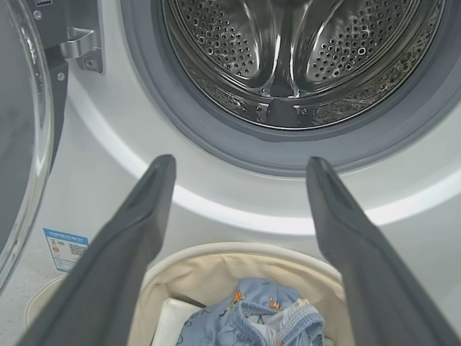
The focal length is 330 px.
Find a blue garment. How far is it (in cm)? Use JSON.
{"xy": [257, 331], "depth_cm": 32.0}
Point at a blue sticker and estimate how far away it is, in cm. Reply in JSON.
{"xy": [66, 244], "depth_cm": 49.5}
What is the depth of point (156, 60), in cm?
32.9
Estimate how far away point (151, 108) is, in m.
0.360
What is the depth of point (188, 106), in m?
0.368
